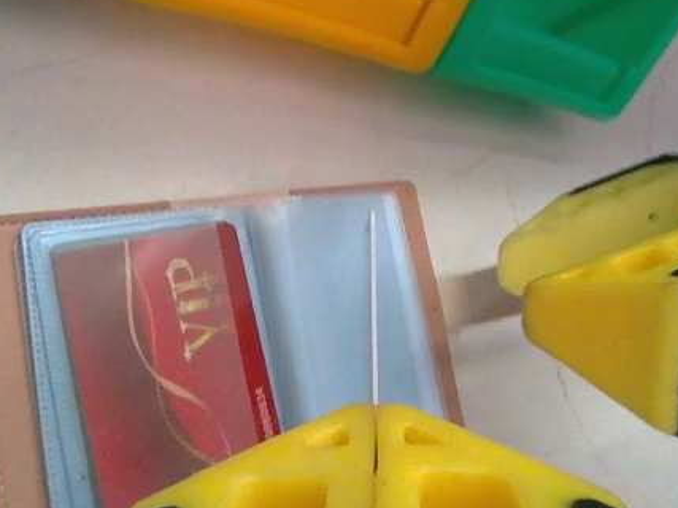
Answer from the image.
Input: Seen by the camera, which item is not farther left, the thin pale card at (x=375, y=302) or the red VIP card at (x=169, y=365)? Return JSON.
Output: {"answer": "the thin pale card"}
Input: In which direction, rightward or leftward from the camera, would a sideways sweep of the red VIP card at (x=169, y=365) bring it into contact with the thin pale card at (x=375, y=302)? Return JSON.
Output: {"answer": "rightward"}
